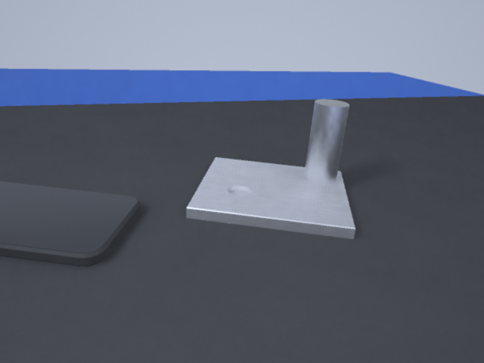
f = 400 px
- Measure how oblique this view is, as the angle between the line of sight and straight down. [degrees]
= 66
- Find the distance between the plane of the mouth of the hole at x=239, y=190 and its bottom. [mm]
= 3
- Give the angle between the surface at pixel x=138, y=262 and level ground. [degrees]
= 0
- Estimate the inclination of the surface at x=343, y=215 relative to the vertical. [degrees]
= 90
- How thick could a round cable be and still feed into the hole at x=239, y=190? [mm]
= 18
